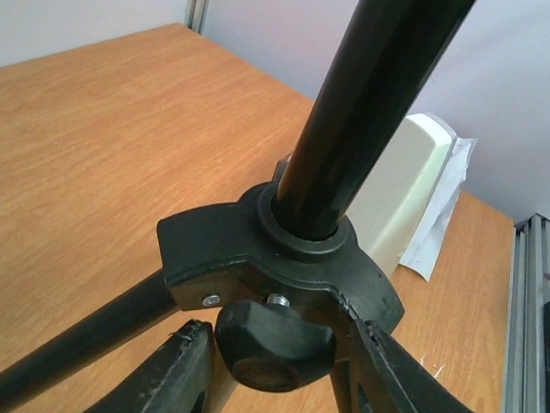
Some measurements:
(1) In this picture, how far from the camera is pixel 539,148?
Solution: 61.7 cm
(2) In this picture, how far from the camera is pixel 227,239?
Solution: 10.3 cm
(3) In this picture, how far from the camera is pixel 260,359?
Solution: 8.5 cm
